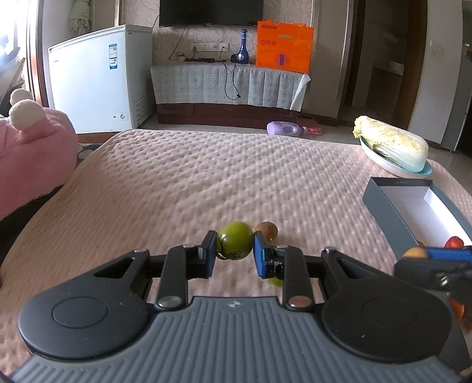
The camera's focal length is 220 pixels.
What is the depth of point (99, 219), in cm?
23.5
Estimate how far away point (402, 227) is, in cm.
20.4
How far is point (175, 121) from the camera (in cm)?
172.4
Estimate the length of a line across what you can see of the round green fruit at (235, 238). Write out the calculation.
Physical span: about 2.8 cm
Edges: (235, 221), (235, 259)
Apparent span = 259 - 221 = 38 px
